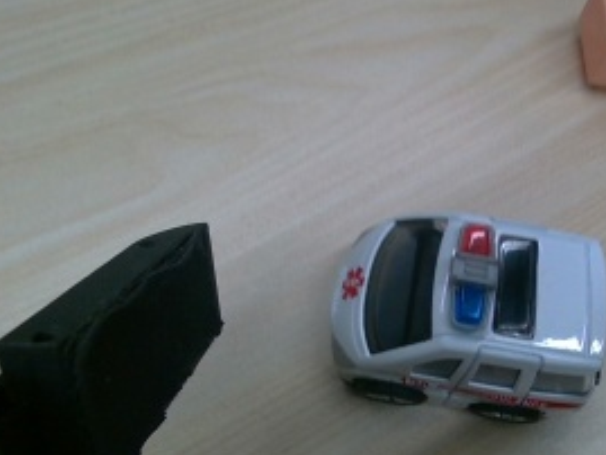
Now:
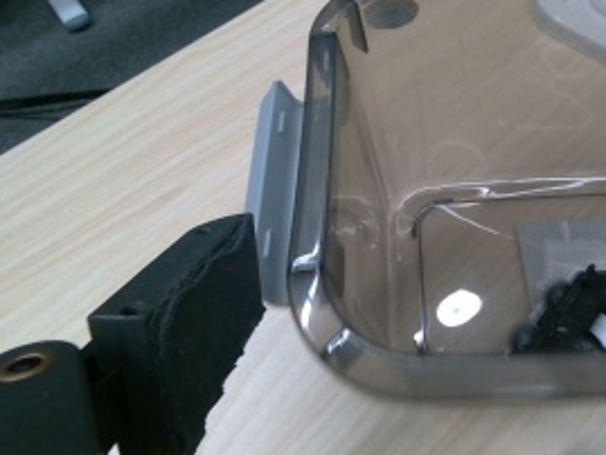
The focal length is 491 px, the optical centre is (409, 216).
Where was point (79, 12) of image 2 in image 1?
out of view
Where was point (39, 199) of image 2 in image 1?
out of view
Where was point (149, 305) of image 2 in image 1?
on the gripper
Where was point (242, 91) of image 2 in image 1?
out of view
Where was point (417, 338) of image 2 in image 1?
out of view
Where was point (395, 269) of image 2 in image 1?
out of view
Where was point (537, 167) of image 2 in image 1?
out of view
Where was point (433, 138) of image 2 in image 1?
out of view
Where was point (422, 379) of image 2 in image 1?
moved
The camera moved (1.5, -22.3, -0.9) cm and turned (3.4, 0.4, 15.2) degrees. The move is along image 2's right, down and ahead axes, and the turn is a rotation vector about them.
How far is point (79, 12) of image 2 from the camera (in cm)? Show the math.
Match in image 1: out of view, so can't triangulate
Depth ≈ 138.4 cm
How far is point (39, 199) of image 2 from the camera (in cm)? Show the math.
Match in image 1: out of view, so can't triangulate
Depth ≈ 30.9 cm
